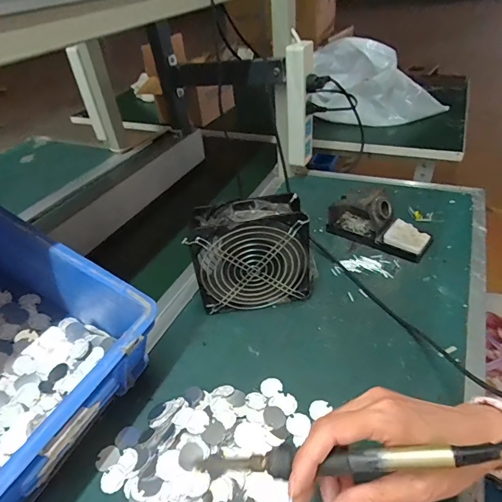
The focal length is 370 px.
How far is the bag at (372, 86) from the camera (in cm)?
96.3
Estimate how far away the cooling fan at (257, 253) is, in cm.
50.4
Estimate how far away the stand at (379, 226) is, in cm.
60.5
